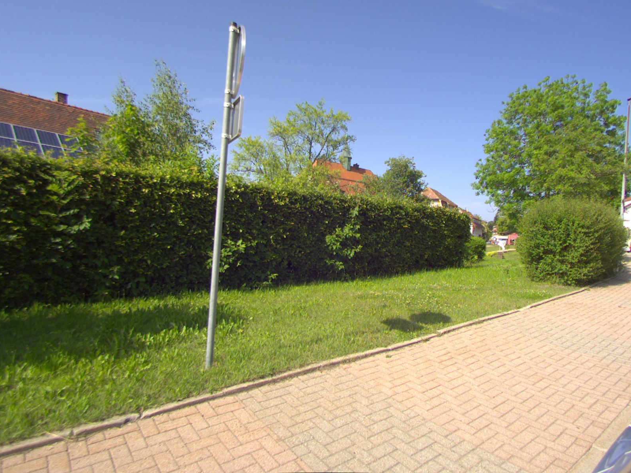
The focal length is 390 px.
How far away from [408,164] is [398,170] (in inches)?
33.1

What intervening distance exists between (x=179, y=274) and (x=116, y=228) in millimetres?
1342

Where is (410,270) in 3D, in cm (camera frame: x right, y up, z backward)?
(309, -108, -1255)

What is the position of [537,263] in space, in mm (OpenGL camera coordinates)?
(5893, -691, -10223)

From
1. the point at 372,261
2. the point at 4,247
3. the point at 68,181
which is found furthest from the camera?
the point at 372,261

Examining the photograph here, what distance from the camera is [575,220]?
370 inches

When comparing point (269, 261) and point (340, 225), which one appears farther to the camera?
point (340, 225)

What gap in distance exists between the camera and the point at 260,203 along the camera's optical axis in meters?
8.21

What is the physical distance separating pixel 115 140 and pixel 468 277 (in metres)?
9.39

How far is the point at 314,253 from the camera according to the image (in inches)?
367

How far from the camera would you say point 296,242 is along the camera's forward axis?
29.0 ft

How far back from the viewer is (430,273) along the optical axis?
35.9 feet

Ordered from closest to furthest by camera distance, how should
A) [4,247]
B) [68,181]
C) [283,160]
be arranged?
[4,247], [68,181], [283,160]

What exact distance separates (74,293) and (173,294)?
149cm

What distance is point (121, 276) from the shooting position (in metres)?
6.74

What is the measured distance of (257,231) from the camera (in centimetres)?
818

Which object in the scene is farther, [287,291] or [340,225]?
[340,225]

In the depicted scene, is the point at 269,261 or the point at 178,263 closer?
the point at 178,263

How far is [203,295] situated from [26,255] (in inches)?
101

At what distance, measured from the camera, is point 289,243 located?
348 inches

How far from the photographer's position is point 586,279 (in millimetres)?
10407

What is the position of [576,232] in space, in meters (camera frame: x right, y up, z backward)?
(6.32, 0.09, -9.27)

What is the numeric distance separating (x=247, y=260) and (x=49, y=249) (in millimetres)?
3406
